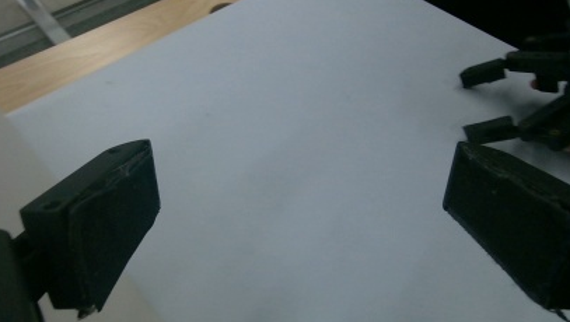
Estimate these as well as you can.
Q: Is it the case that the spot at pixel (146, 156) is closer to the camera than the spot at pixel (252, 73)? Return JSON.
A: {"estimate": true}
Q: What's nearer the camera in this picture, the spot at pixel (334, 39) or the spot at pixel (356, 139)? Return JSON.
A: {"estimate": "spot at pixel (356, 139)"}
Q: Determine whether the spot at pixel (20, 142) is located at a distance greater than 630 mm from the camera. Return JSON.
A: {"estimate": false}
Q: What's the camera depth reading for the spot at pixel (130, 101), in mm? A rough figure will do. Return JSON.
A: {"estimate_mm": 304}
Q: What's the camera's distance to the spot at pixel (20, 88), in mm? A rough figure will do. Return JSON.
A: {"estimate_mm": 312}
